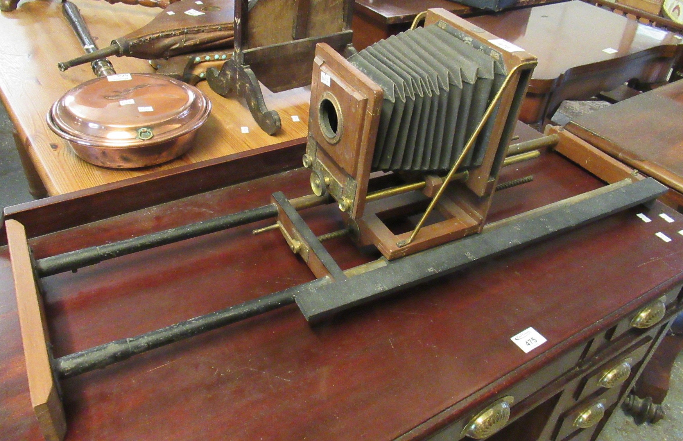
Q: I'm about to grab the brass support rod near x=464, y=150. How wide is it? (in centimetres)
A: roughly 0.9 cm
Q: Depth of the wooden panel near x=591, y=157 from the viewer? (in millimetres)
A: roughly 1417 mm
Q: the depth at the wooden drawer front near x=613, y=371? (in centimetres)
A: roughly 126.4 cm
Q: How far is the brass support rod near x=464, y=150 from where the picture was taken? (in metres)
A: roughly 1.065 m
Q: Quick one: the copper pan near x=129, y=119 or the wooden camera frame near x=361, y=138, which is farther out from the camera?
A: the copper pan
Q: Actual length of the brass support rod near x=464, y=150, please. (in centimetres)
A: roughly 32.8 cm
